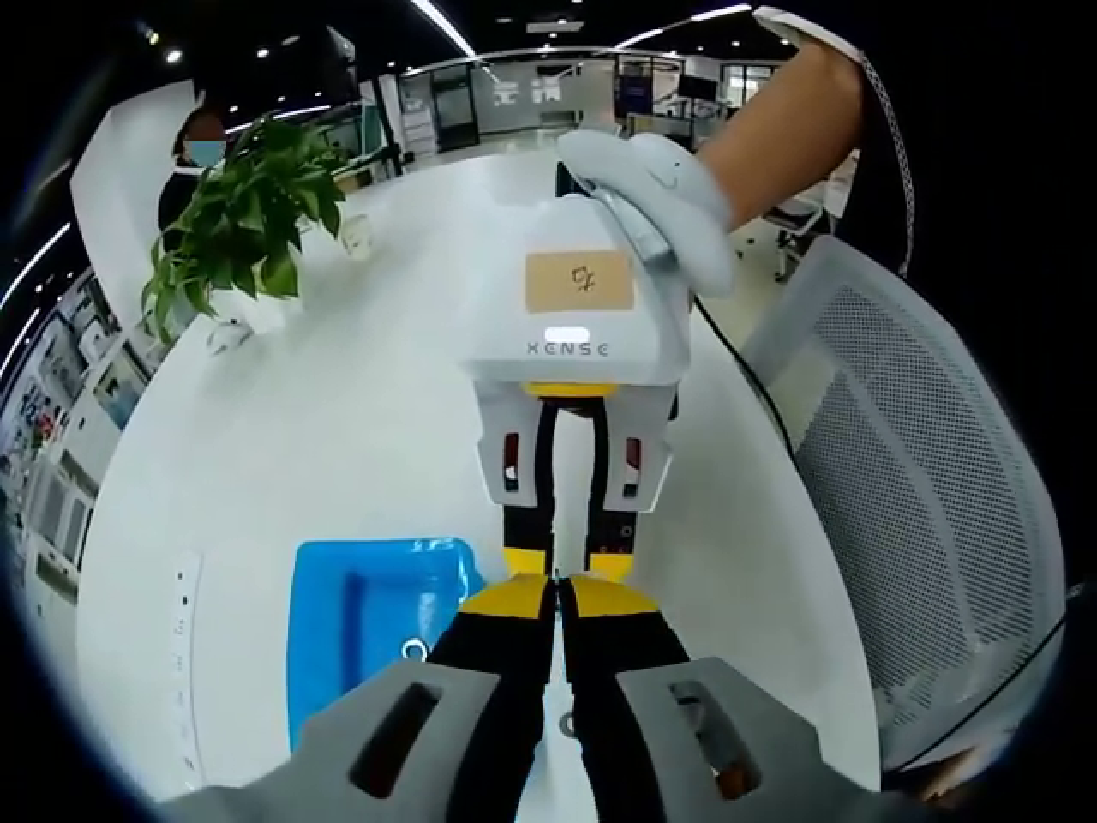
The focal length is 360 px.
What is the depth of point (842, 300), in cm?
23.0
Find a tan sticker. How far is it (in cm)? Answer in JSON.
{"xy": [566, 282], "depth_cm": 8.0}
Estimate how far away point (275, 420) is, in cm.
32.4
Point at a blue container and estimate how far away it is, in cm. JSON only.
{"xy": [374, 604], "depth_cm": 20.1}
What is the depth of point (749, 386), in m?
0.309
